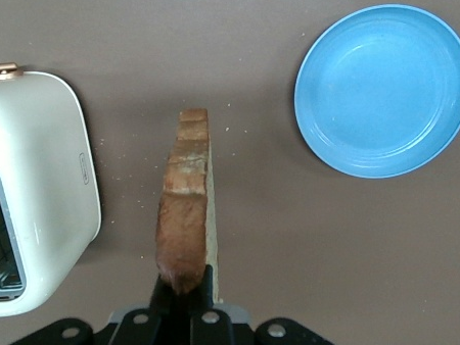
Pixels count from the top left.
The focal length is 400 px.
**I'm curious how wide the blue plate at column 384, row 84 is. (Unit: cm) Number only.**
19.8

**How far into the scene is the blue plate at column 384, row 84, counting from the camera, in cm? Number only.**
46.1

